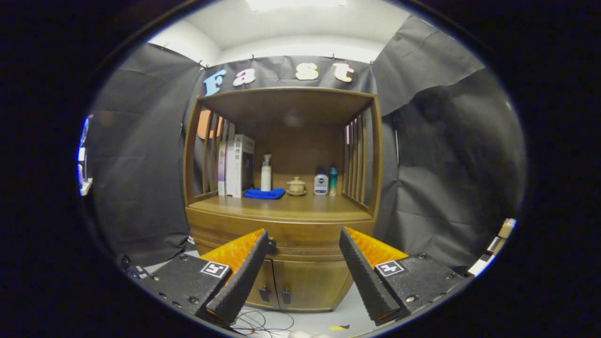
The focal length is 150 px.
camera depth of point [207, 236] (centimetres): 34.7
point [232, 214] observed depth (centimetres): 35.8
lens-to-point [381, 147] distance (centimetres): 33.8
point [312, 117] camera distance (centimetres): 57.8
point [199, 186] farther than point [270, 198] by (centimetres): 44.0
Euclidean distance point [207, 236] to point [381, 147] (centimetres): 57.0
